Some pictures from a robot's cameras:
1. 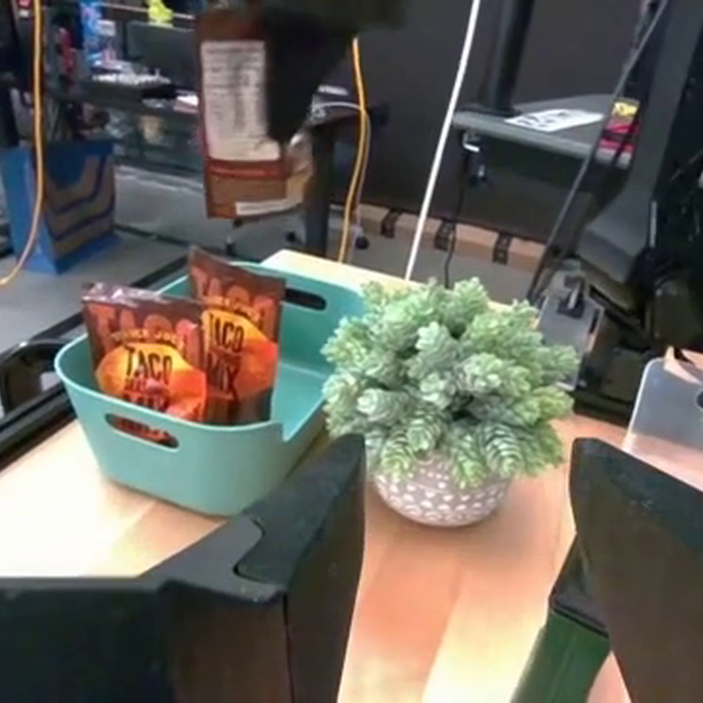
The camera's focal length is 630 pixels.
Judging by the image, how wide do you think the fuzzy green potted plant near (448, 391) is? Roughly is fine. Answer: 139 mm
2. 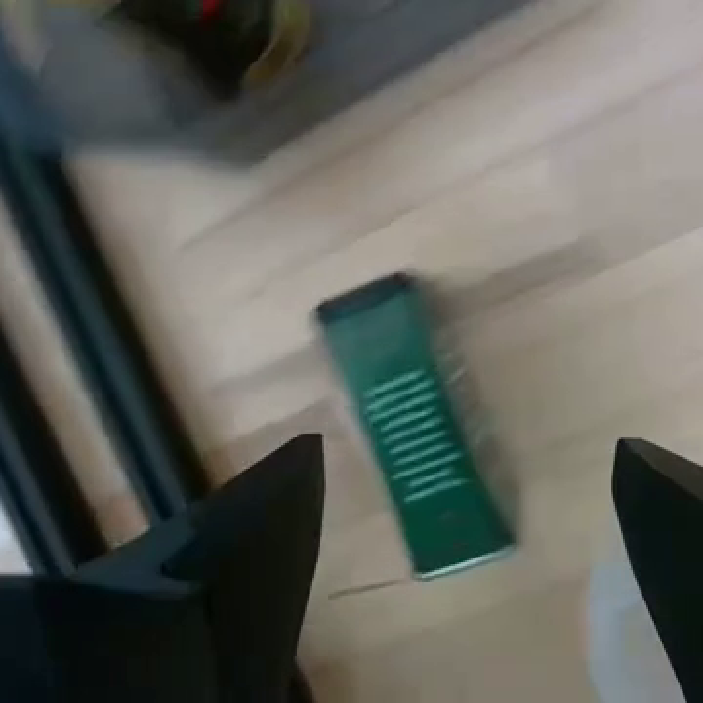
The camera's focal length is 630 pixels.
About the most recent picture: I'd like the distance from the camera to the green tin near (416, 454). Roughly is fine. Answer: 173 mm
